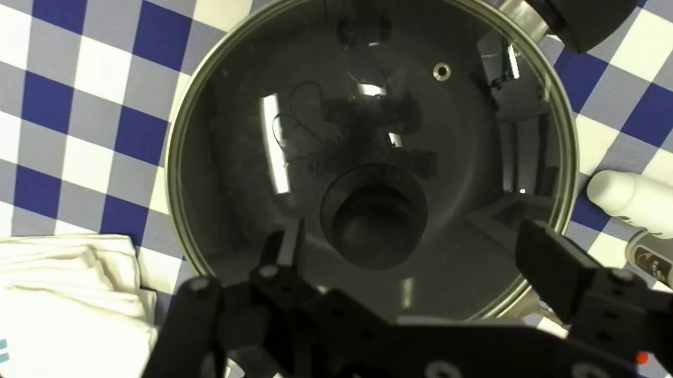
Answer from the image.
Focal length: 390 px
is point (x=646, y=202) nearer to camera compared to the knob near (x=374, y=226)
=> no
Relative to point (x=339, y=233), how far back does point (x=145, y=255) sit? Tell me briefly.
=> About 18.0 cm further away.
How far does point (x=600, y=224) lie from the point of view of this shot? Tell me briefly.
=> About 36.2 cm from the camera.
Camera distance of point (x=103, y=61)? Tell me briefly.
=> It's 32.3 cm away.
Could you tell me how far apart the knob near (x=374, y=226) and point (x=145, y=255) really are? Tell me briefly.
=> Straight line: 28.2 cm.
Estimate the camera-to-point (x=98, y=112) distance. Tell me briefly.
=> The camera is 33.8 cm from point (x=98, y=112).
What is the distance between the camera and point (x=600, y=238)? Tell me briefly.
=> Close to 36.6 cm.
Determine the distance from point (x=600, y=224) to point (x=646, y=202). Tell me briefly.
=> They're about 4.9 cm apart.
